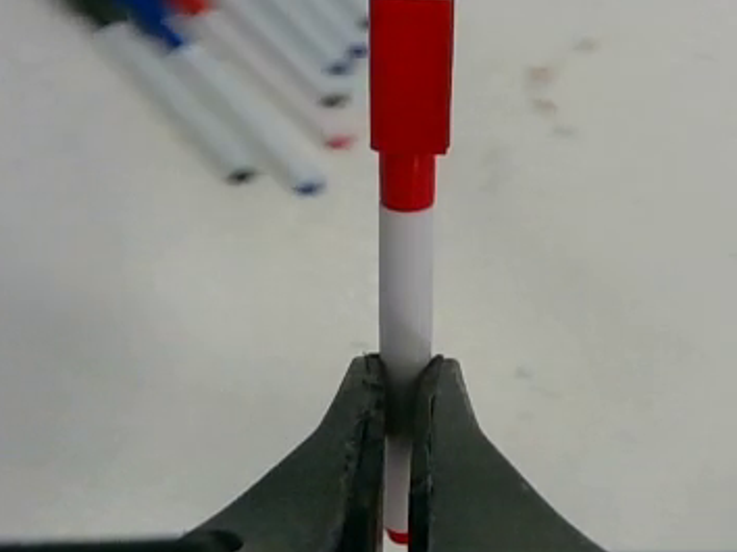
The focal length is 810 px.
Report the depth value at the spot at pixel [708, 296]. Maybe 38.8 centimetres.
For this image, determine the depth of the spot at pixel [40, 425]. About 29.6 centimetres from the camera.
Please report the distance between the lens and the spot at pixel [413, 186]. Around 12.4 centimetres.
